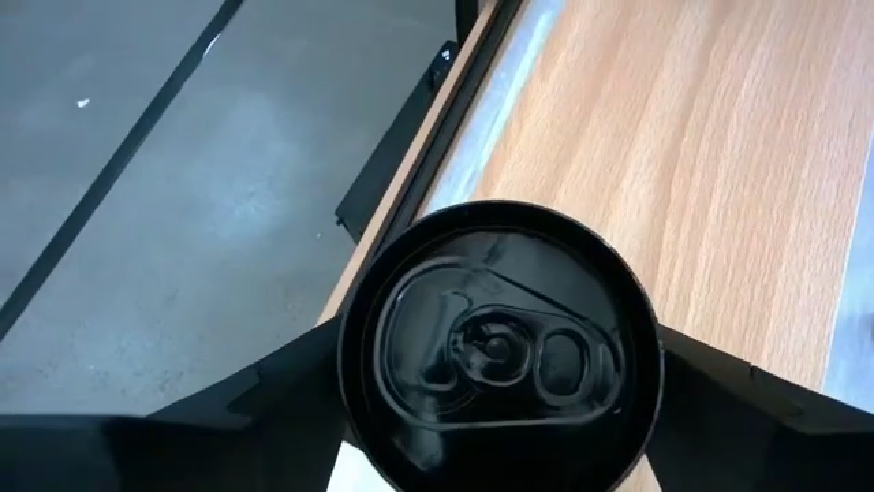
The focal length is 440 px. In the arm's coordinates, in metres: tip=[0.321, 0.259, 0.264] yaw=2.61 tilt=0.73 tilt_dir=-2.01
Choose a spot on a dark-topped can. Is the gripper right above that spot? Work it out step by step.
Dark-topped can: at (499, 347)
Going straight down, the gripper lands at: (481, 327)
Gap right in the picture ≈ 0.002 m
Gap up in the picture ≈ -0.010 m
Picture right, in the arm's axes = (cos(yaw), sin(yaw)) = (cos(2.61), sin(2.61)) = (-0.862, 0.507)
Picture up, in the arm's axes = (-sin(yaw), cos(yaw)) = (-0.507, -0.862)
Move = gap right * picture right + gap up * picture up = 0.002 * (-0.862, 0.507) + (-0.010) * (-0.507, -0.862) = (0.003, 0.010) m
Target = tip + move = (0.321, 0.259) + (0.003, 0.010) = (0.324, 0.269) m
Distance to move = sqrt(0.003^2 + 0.010^2) = 0.010 m
Lined up (within 0.02 m)? 0.010 < 0.02, so yes
